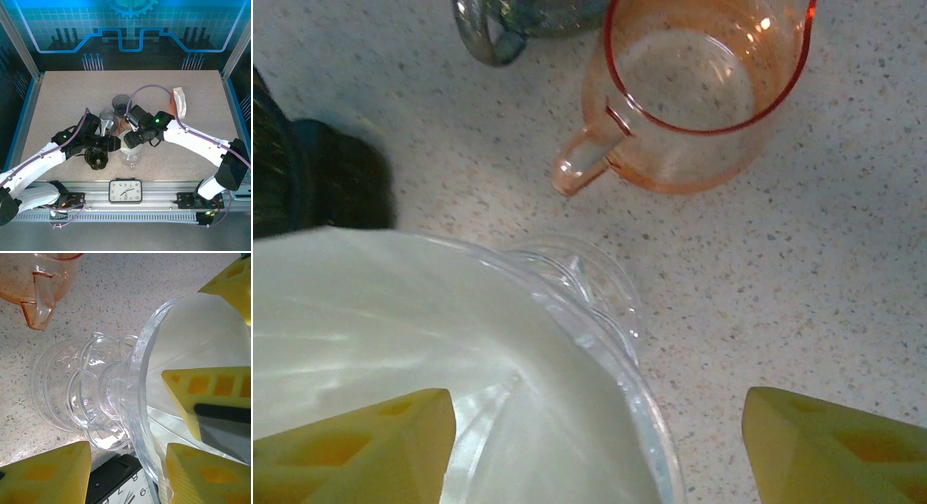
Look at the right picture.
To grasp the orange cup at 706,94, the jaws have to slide right.
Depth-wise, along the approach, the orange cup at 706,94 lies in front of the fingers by 0.183 metres.
